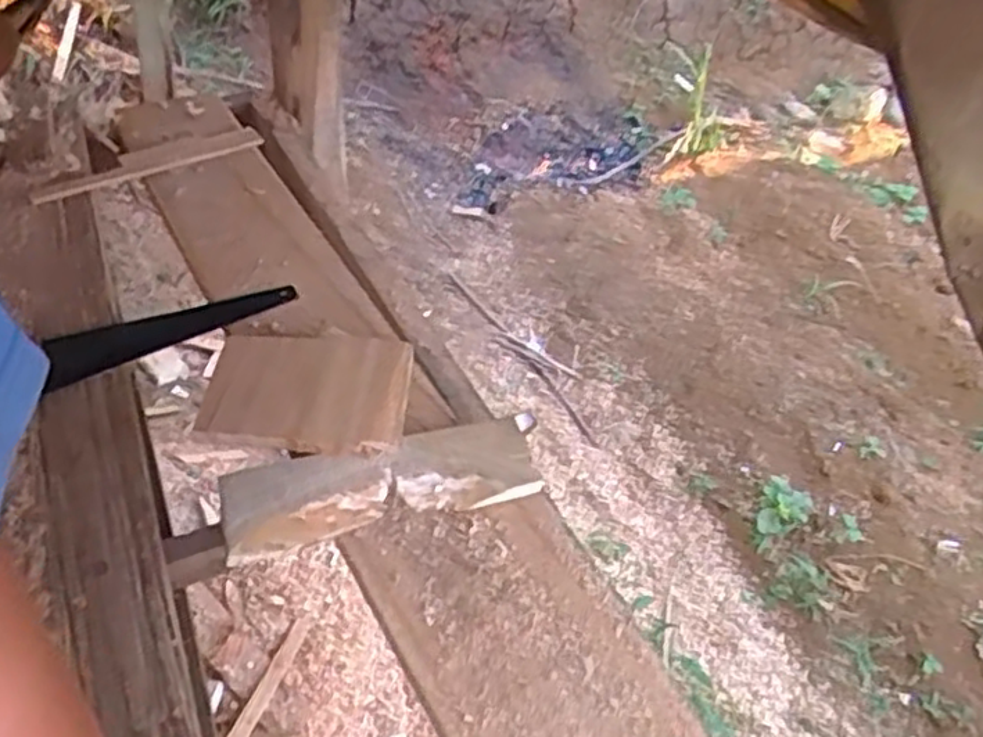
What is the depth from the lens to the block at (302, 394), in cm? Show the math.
Edge pixels: (209, 381), (407, 402)
Actual size across the line of sight ≈ 20.0 cm
Apparent size = √((407 - 209)² + (402 - 381)²) = 199 px
Focal length ≈ 870 px
Distance = focal length × actual size / apparent size = 870 × 20.0 / 199 = 87.4 cm
